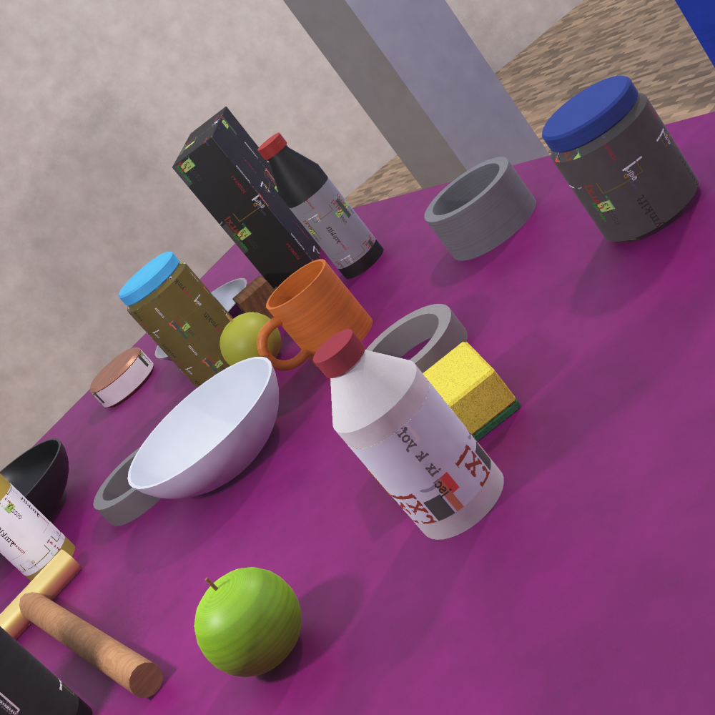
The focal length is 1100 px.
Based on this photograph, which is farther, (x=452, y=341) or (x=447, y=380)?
(x=452, y=341)

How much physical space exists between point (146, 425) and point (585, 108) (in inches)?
26.42

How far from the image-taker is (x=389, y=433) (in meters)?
0.655

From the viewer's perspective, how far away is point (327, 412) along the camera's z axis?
3.174ft

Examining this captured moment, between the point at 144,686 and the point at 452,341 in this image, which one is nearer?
the point at 144,686

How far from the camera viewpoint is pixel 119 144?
385.4cm

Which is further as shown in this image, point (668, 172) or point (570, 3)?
point (570, 3)

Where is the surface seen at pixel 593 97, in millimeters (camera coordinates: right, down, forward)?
(177, -196, 827)

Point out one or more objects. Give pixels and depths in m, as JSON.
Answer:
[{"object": "mug", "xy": [312, 312], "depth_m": 1.026}]

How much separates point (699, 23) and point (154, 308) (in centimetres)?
170.8

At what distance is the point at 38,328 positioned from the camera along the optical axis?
155.68 inches

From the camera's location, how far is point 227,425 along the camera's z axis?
1067 millimetres

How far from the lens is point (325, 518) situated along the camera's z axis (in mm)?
815

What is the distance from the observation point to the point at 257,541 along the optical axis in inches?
33.76

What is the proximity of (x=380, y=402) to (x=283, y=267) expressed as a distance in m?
0.684

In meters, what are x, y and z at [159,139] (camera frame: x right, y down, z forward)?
(-0.698, -0.769, 3.881)

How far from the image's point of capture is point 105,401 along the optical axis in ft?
4.640

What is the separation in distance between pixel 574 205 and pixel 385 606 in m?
0.449
